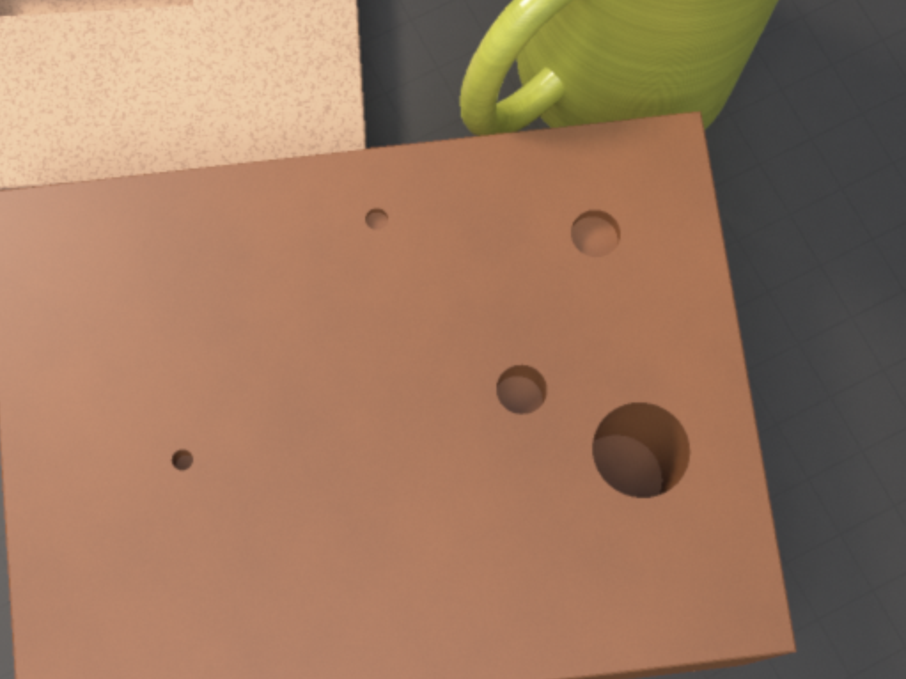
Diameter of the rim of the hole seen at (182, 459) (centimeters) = 0.6
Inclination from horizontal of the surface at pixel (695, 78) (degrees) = 90
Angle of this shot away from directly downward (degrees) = 16
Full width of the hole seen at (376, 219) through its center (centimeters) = 0.6
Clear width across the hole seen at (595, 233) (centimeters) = 1.3
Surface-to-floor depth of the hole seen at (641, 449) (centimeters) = 4.2
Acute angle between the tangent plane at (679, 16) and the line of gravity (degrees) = 0
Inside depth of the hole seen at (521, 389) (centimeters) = 1.2
